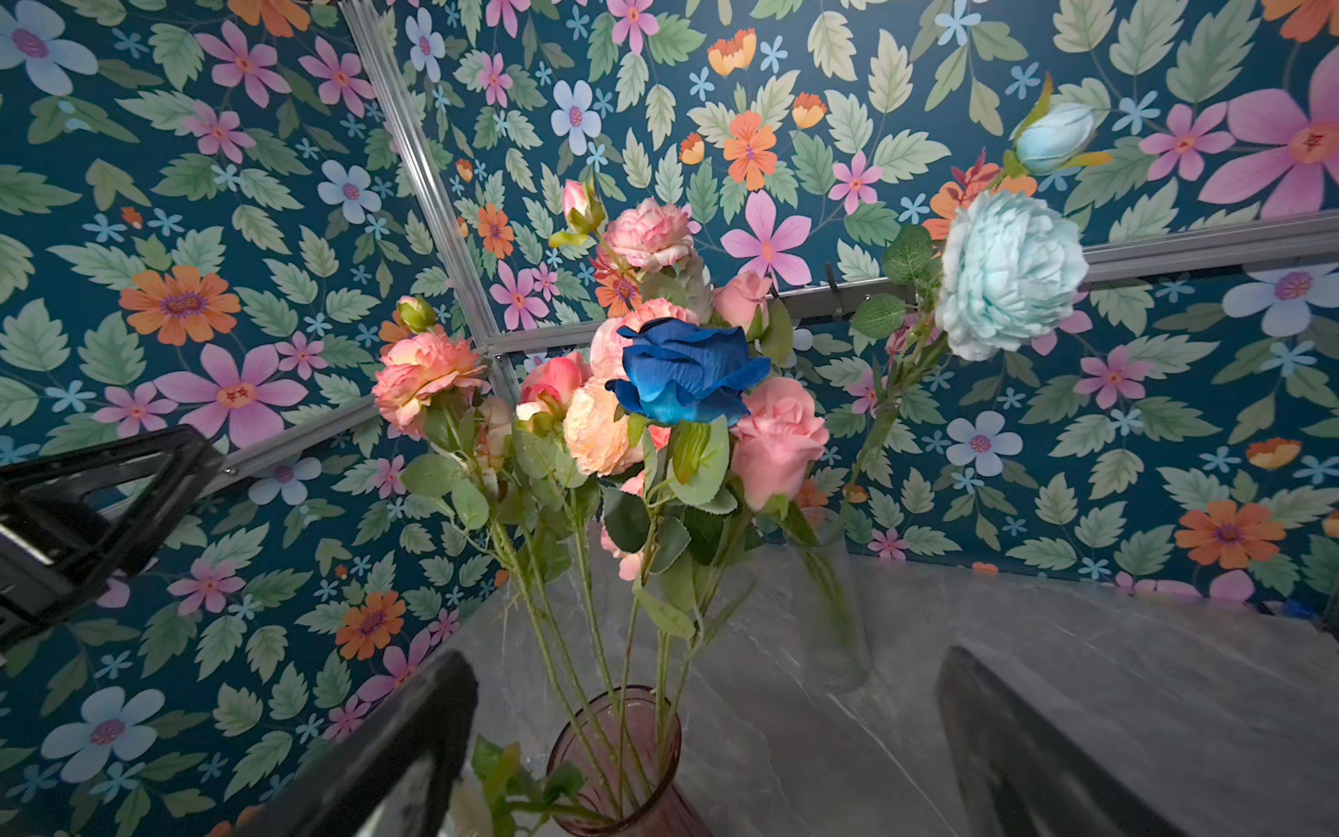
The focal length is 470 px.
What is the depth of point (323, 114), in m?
0.723
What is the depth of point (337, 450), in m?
0.740
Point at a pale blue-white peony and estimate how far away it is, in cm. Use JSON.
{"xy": [1010, 276], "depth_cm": 22.1}
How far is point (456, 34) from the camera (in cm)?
71.5
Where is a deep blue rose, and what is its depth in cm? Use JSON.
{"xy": [684, 374], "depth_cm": 19.0}
